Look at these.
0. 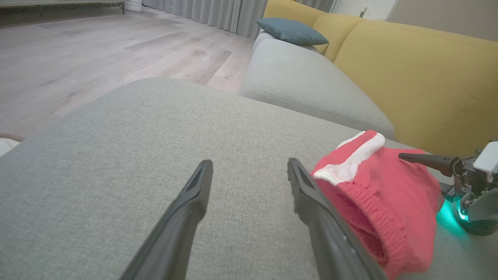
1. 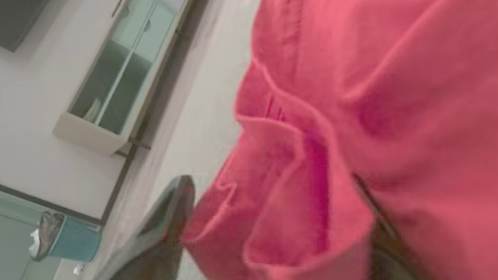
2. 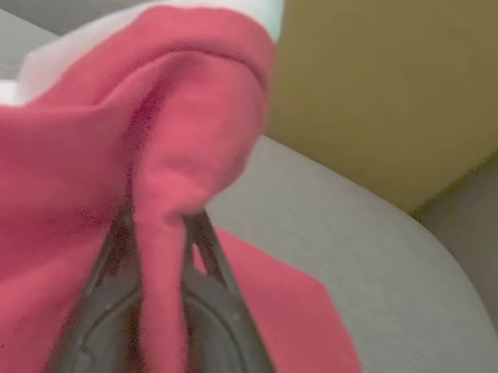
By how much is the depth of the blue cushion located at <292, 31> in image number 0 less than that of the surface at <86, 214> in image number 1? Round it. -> 29 inches.
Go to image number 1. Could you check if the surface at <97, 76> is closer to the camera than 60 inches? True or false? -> False.
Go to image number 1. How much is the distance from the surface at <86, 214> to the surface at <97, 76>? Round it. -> 33 inches.
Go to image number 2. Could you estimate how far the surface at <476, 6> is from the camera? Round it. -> 16 inches.
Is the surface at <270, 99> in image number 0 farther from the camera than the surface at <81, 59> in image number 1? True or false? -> False.
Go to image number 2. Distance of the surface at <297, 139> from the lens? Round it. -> 19 inches.
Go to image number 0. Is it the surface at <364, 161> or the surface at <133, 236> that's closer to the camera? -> The surface at <133, 236>.
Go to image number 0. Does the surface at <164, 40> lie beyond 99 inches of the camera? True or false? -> False.
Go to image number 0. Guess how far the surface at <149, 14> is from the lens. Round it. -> 105 inches.
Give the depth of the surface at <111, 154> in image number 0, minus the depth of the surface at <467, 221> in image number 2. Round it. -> -13 inches.
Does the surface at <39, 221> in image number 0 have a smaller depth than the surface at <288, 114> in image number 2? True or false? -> True.
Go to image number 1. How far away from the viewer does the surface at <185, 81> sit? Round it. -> 86 inches.
